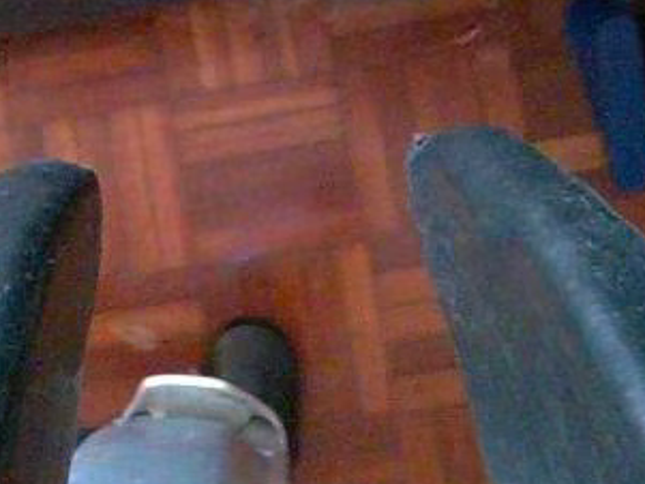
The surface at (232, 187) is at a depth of 66.8 cm.
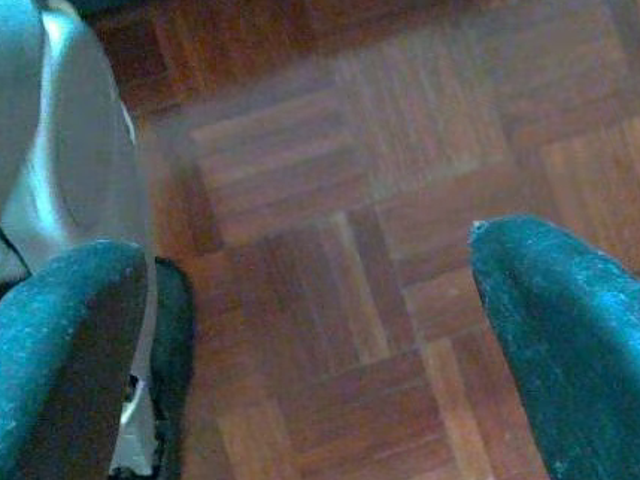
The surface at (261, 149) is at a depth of 55.2 cm.
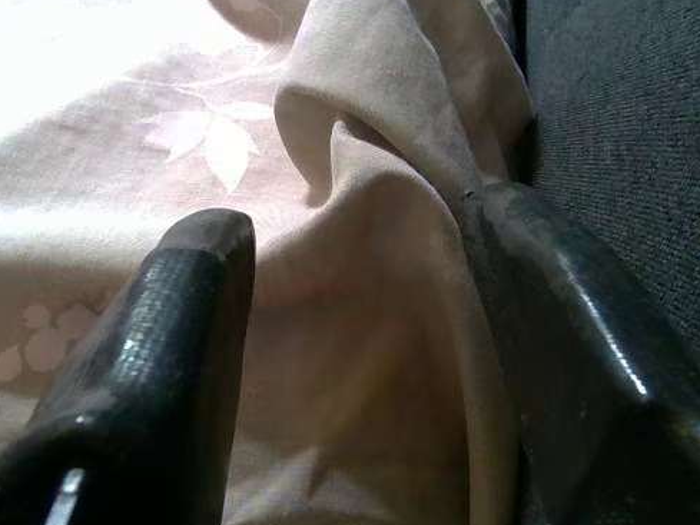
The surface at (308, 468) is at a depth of 13.7 cm.
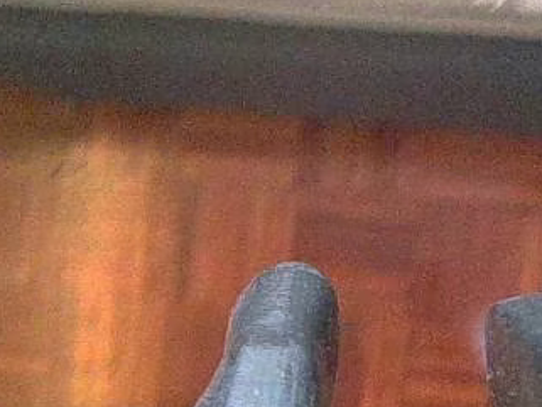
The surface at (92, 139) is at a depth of 76.1 cm.
